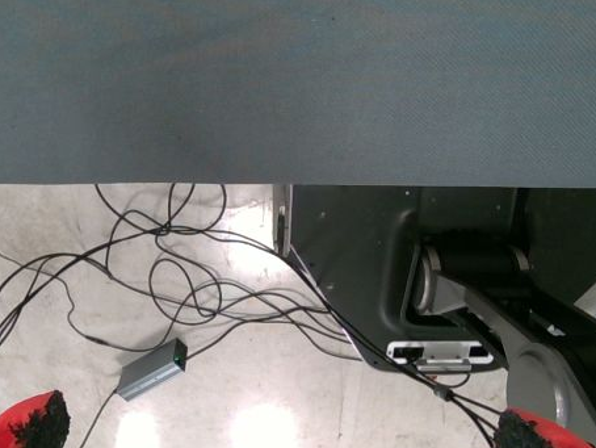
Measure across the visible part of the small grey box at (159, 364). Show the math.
Real size: about 21.8 cm
Endpoints: (117, 388), (186, 350)
Size in the image = sqrt((186 - 117)^2 + (388 - 350)^2) = 79 px
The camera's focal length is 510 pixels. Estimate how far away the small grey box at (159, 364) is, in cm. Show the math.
Depth = focal length * real size / size in the image = 510 * 21.8 / 79 = 140.7 cm
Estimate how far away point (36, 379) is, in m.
1.532
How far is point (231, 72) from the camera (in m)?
0.192
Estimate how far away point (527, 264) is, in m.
0.839
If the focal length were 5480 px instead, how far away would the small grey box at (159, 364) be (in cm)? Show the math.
Depth = focal length * real size / size in the image = 5480 * 21.8 / 79 = 1512.2 cm
